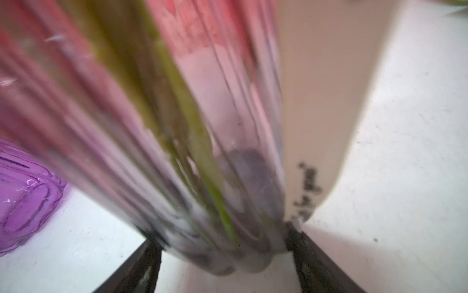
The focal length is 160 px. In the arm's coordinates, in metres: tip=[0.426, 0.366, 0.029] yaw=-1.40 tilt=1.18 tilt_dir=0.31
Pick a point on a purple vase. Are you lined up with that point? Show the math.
Purple vase: pixel (31, 186)
Spot straight below the gripper: (231, 246)
Gap right in the picture ~ -0.194 m
Gap up in the picture ~ 0.055 m
Picture right, in the arm's axes = (cos(yaw), sin(yaw)) = (cos(-1.40), sin(-1.40)) = (0.170, -0.985)
Picture up, in the arm's axes = (-sin(yaw), cos(yaw)) = (0.985, 0.170)
Move = gap right * picture right + gap up * picture up = -0.194 * (0.170, -0.985) + 0.055 * (0.985, 0.170) = (0.021, 0.200) m
New position = tip + move = (0.426, 0.366) + (0.021, 0.200) = (0.447, 0.566) m
Length of the move = sqrt(0.021**2 + 0.200**2) = 0.201 m
Lined up (within 0.02 m)? 0.201 >= 0.02, so no
